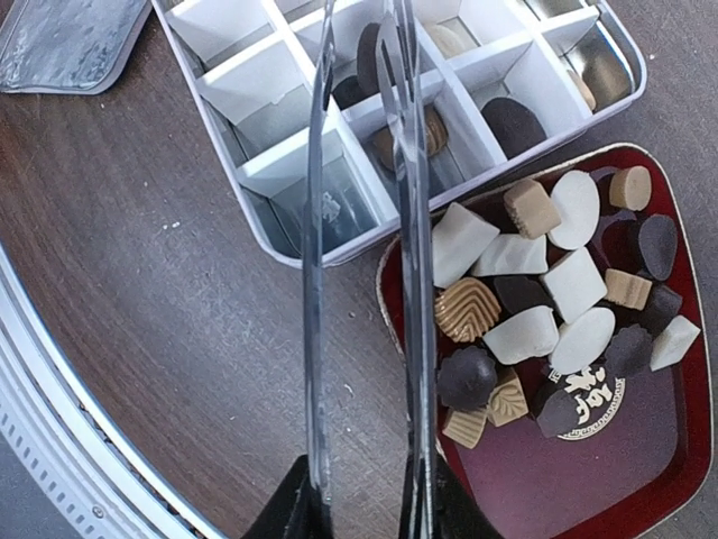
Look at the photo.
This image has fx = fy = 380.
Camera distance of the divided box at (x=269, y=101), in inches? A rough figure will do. around 7 inches
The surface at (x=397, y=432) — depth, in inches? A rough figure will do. around 7 inches
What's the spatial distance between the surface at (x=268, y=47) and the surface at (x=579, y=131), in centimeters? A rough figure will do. around 13 centimeters
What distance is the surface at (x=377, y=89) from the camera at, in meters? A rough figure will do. around 0.14 meters
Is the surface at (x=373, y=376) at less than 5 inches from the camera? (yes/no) no
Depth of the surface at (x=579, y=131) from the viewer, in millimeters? around 134 millimeters
